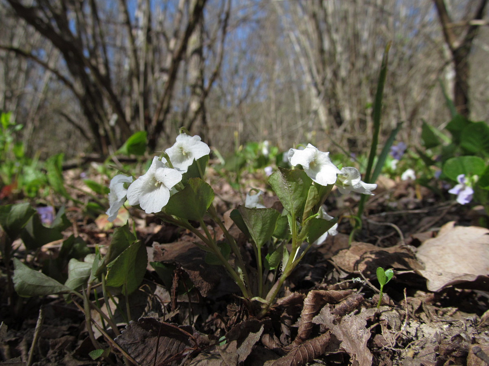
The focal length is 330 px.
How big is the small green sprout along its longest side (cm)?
1.5 centimeters

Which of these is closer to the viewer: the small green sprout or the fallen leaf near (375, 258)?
The small green sprout

